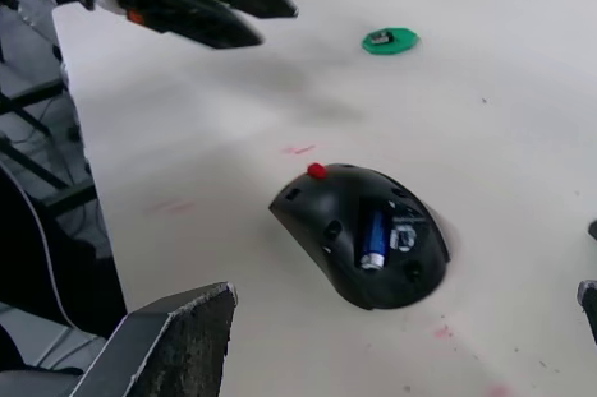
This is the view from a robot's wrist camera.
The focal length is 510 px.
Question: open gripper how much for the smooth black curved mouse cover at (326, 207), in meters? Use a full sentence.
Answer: The real width of the smooth black curved mouse cover at (326, 207) is roughly 0.059 m.

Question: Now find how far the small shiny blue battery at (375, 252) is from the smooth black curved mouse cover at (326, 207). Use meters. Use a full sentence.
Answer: The estimated distance from the small shiny blue battery at (375, 252) to the smooth black curved mouse cover at (326, 207) is 0.037 m.

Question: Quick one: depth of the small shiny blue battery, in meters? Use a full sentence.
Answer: Measured from the camera, the small shiny blue battery is 0.234 m away.

